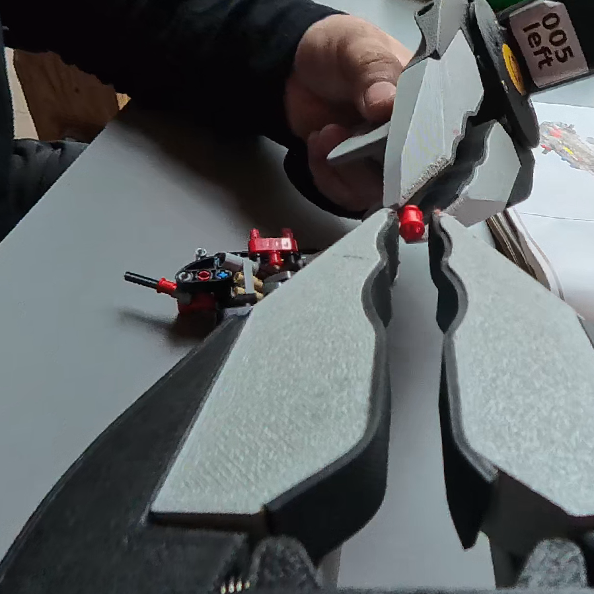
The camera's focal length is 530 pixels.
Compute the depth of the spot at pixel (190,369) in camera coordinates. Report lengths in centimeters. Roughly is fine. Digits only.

9

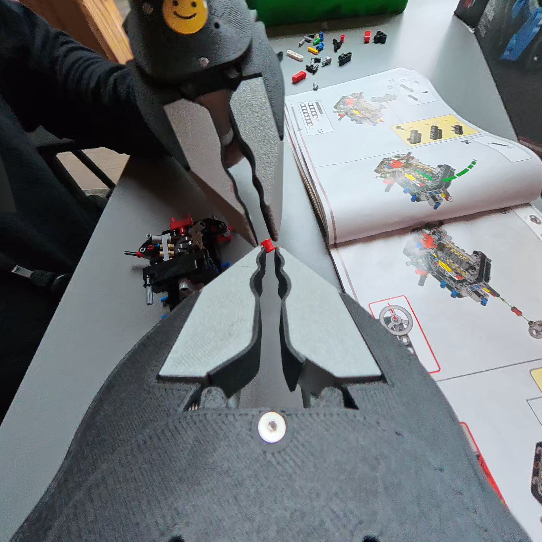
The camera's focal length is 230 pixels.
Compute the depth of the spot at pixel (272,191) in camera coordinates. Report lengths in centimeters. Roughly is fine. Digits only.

15

